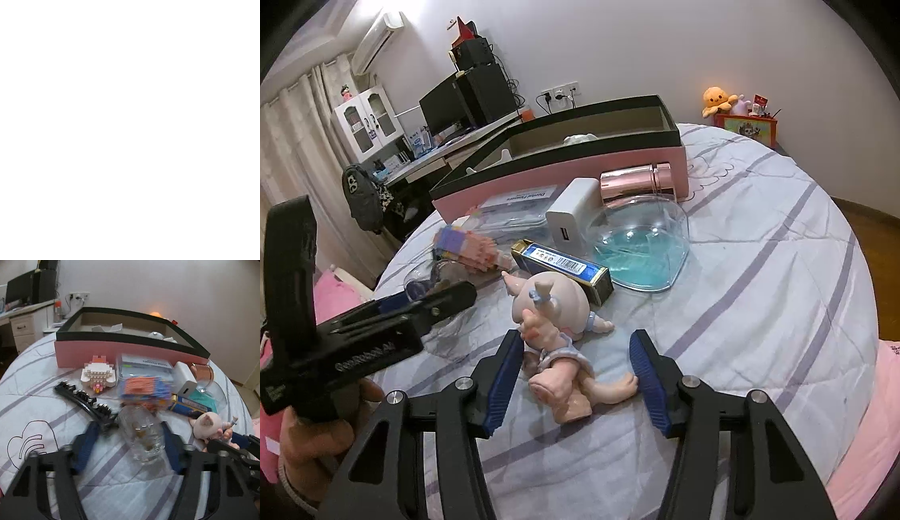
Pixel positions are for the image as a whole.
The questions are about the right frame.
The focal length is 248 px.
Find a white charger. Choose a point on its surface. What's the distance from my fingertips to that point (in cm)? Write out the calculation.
Where the fingertips would meet: pixel (578, 342), depth ≈ 12.9 cm
White charger: pixel (572, 216), depth ≈ 15.7 cm
Ahead = object depth - fingertip depth = 15.7 - 12.9 = 2.8 cm
Right of the fingertips ≈ -0.3 cm
Down from the fingertips ≈ -7.4 cm
Distance = √(ahead² + right² + down²) = √(2.8² + (-0.3)² + (-7.4)²) = 7.9 cm
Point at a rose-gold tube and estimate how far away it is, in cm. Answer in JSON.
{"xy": [636, 184], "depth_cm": 15.6}
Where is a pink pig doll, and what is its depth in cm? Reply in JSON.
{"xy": [556, 320], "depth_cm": 10.3}
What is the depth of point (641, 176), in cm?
15.5
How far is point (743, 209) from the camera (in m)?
0.15
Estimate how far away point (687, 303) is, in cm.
12.1
